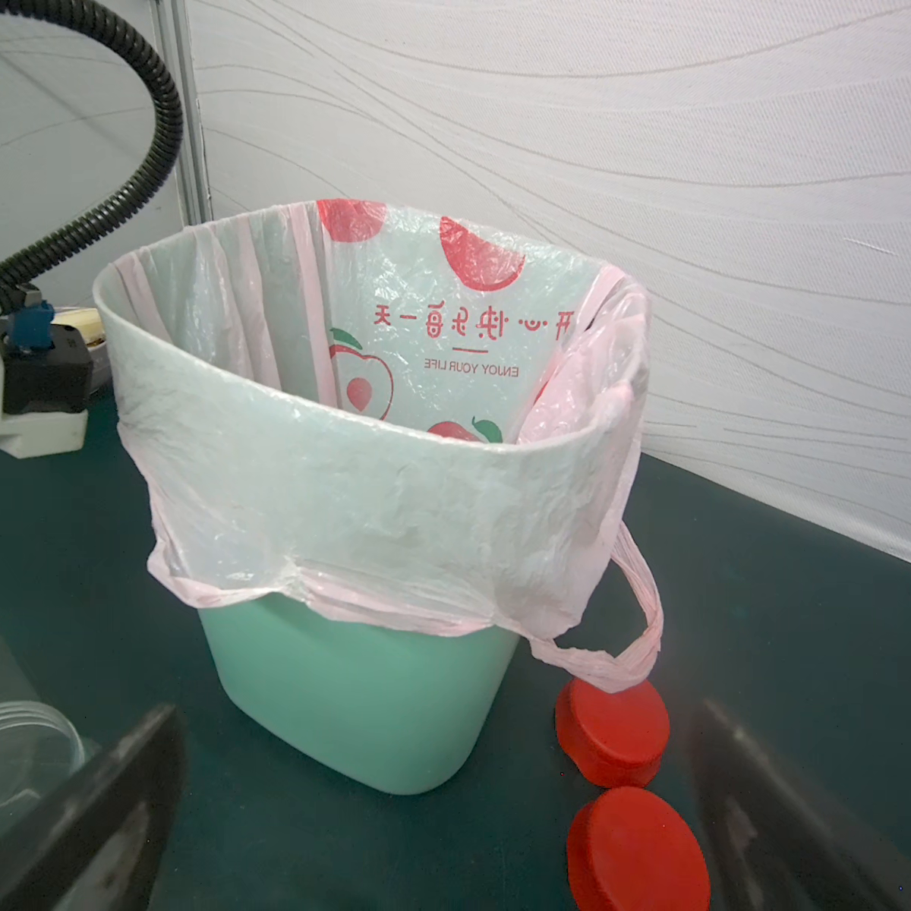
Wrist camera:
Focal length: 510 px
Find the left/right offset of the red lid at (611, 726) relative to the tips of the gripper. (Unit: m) About 0.115 m to the right, I think.
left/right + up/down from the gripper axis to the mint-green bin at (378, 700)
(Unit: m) Shift 0.027 m to the left and 0.131 m down.
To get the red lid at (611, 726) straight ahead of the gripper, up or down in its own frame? For pointing at the red lid at (611, 726), the required vertical shift in the gripper's frame is down.
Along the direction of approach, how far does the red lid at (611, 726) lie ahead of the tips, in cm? 15.8 cm.
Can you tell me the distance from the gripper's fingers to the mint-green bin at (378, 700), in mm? Estimated at 174 mm.
